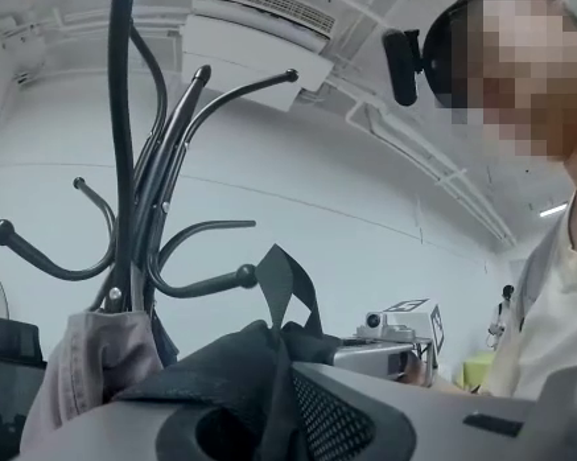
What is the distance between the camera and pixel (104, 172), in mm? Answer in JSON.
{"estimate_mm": 967}
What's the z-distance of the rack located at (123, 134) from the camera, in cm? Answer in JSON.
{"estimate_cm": 10.9}
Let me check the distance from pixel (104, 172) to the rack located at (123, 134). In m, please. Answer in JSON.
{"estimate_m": 1.377}
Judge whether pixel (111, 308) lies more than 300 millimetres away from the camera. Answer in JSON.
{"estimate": false}
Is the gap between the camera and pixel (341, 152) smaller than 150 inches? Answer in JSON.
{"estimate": true}
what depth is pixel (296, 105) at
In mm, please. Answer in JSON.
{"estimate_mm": 1812}
